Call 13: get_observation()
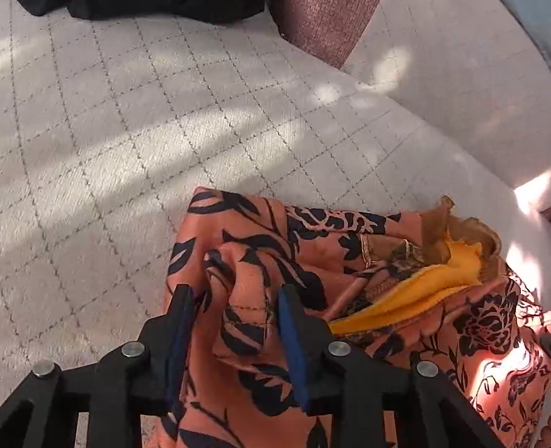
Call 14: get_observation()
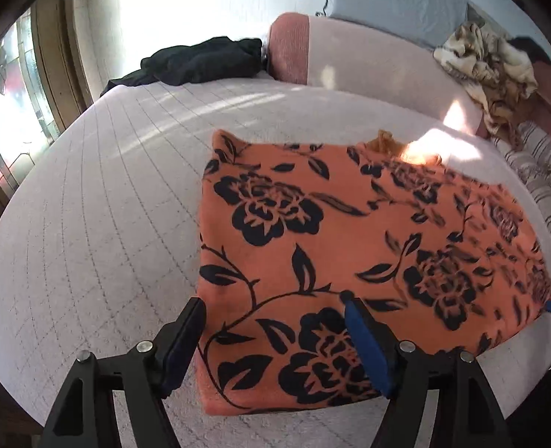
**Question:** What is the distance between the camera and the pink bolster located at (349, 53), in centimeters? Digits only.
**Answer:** 44.8

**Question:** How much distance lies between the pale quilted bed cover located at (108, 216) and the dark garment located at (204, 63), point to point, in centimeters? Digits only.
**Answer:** 40.5

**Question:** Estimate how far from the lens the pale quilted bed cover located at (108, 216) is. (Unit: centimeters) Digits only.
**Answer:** 18.7

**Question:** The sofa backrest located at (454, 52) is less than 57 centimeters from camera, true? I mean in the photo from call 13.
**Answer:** yes

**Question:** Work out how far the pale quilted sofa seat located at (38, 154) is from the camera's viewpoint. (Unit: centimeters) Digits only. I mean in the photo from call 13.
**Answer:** 12.9

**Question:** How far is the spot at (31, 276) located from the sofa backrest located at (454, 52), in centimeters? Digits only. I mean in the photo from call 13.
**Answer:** 44.7

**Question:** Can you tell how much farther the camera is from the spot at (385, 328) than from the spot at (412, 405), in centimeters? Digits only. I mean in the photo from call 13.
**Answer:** 8.2

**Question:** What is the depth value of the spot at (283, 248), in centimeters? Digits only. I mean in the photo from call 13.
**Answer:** 14.7

